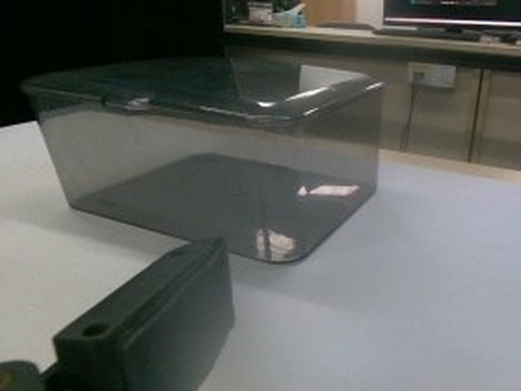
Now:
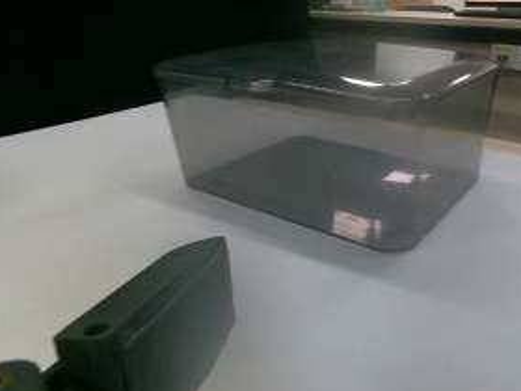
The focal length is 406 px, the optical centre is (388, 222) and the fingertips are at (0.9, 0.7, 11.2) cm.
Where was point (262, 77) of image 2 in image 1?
[140, 96]
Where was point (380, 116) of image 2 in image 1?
[260, 134]
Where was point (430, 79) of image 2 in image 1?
[313, 97]
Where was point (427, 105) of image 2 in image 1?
[306, 122]
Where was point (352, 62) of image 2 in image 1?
[239, 80]
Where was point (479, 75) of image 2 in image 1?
[362, 93]
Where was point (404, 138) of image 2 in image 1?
[288, 154]
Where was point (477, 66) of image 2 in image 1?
[361, 84]
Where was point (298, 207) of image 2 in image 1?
[188, 224]
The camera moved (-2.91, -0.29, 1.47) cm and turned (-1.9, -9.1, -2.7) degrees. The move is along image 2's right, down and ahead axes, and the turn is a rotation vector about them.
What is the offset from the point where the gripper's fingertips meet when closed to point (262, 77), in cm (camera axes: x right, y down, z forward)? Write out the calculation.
Same point in image 1: (140, 96)
Lens distortion: small
Corrected for the turn = (140, 96) rotated by (1.9, 9.1, 2.7) degrees = (225, 82)
Parallax in x = 225 - 262 = -37 px
Pixels from centre = 225 - 388 = -163 px
Depth = (focal length * move right - pixels from centre * move ahead) / parallax = (406 * (-2.91) - (-163) * 1.47) / (-37) = (-1181.46 - (-239.61)) / (-37) = -941.85 / (-37) = 25.5 cm
Right of the camera = (x - centre x) * depth / focal length = (262 - 388) * 25.5 / 406 = -7.9 cm
Down from the camera = (y - centre y) * depth / focal length = (77 - 222) * 25.5 / 406 = -9.1 cm
Offset = (right, down, depth) - fingertips = (-7.9, -9.1, 25.5) - (0.9, 0.7, 11.2) = (-8.8, -9.8, 14.3) cm
Would the fingertips close on that exact spot? no
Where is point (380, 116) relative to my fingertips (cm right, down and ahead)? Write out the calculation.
Same point in image 1: (260, 134)
Lens distortion: small
Corrected for the turn = (260, 134) rotated by (1.9, 9.1, 2.7) degrees = (332, 119)
Parallax in x = 332 - 380 = -48 px
Pixels from centre = 332 - 388 = -56 px
Depth = (focal length * move right - pixels from centre * move ahead) / parallax = (406 * (-2.91) - (-56) * 1.47) / (-48) = (-1181.46 - (-82.32)) / (-48) = -1099.14 / (-48) = 22.9 cm
Right of the camera = (x - centre x) * depth / focal length = (380 - 388) * 22.9 / 406 = -0.5 cm
Down from the camera = (y - centre y) * depth / focal length = (116 - 222) * 22.9 / 406 = -6.0 cm
Offset = (right, down, depth) - fingertips = (-0.5, -6.0, 22.9) - (0.9, 0.7, 11.2) = (-1.4, -6.7, 11.7) cm
Would the fingertips close on that exact spot? no
